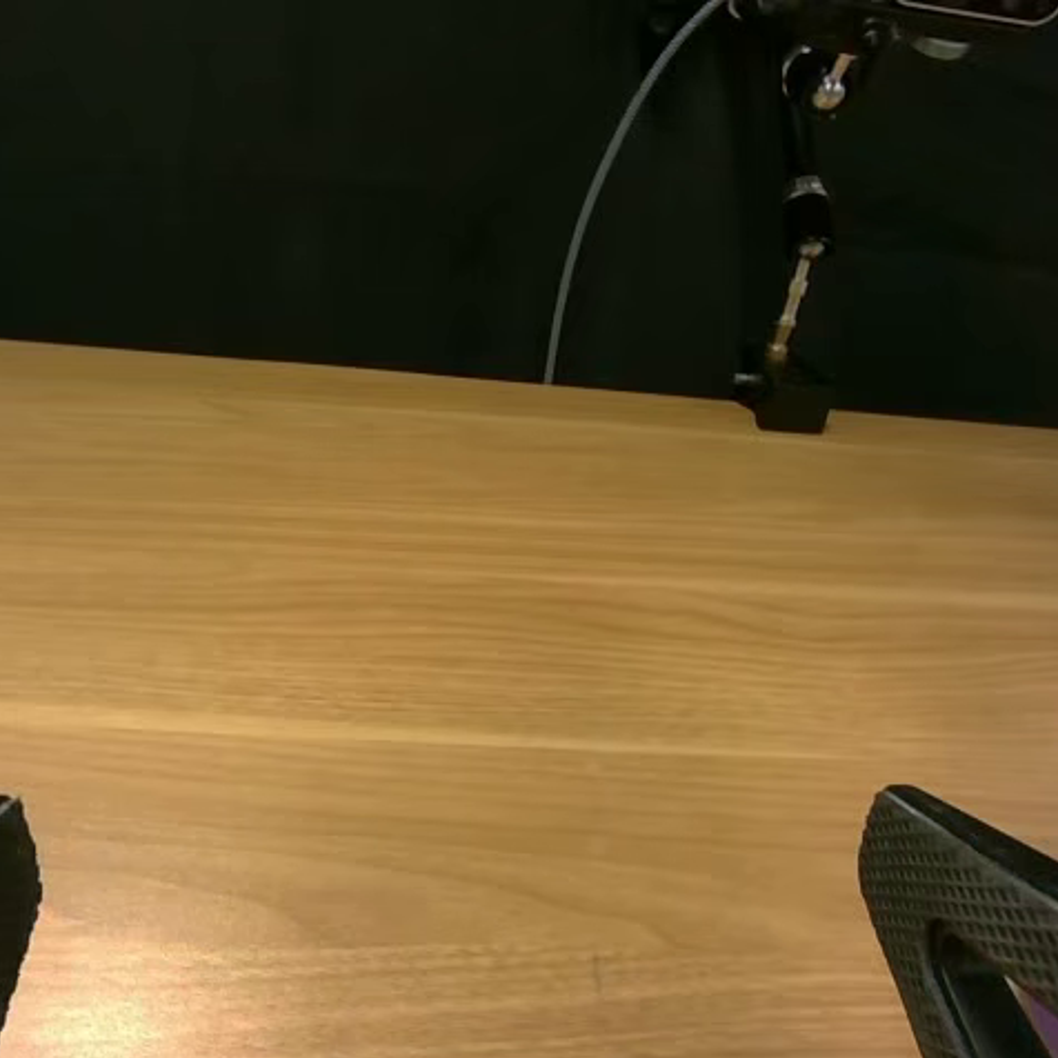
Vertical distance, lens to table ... 224 millimetres.
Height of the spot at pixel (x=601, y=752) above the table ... 0 millimetres.
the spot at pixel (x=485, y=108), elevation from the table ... 164 millimetres.
